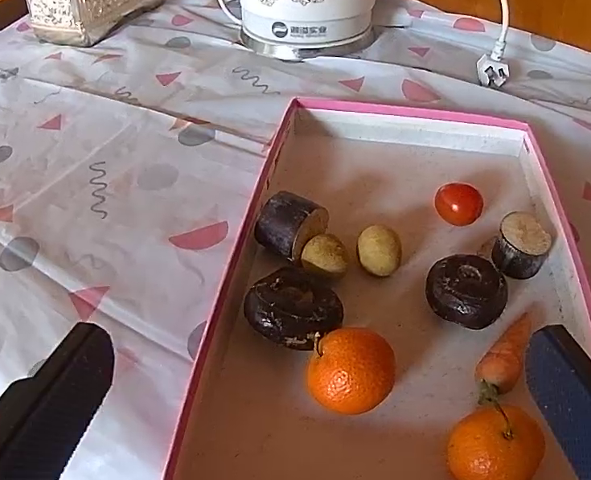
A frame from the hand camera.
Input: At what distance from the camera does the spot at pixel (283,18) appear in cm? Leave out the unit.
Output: 46.5
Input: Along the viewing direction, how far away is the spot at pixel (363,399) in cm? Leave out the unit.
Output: 19.8
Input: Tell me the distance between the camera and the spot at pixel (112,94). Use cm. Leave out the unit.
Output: 44.6
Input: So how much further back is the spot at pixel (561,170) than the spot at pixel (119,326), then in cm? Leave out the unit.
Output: 10.1
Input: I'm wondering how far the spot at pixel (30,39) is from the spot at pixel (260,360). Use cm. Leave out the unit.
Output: 58.2
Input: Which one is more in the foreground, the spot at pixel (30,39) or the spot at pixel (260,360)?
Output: spot at pixel (260,360)
